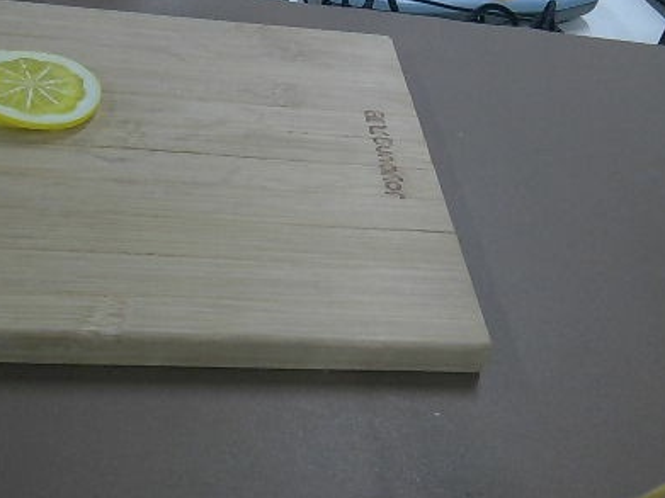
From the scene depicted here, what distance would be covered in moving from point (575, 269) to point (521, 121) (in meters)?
0.119

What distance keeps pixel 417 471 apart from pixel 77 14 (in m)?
0.306

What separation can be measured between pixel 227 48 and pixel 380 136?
4.11 inches

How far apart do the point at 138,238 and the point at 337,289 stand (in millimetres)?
80

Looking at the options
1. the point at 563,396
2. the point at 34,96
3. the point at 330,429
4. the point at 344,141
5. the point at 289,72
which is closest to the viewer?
the point at 330,429

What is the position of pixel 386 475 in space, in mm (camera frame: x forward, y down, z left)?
(269, 76, -18)

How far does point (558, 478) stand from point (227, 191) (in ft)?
0.568

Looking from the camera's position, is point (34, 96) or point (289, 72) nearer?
point (34, 96)

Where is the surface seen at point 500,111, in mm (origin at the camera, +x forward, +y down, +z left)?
(458, -79, -97)

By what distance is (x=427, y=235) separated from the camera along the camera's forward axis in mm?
339

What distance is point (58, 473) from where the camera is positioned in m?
0.248

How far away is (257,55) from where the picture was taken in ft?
1.403

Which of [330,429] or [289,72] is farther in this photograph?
[289,72]

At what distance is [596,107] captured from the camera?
1.571 ft

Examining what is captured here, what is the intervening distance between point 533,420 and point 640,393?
0.168ft

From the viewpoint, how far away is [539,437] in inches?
11.47

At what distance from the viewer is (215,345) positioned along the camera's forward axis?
28.1 centimetres

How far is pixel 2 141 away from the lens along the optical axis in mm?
336

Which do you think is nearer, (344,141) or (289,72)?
(344,141)

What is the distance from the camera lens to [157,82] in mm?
392

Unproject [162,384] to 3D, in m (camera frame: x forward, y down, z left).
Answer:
(0.280, 0.048, 0.060)

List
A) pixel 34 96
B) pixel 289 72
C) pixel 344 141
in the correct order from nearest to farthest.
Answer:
pixel 34 96, pixel 344 141, pixel 289 72

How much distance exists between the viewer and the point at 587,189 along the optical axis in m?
0.415
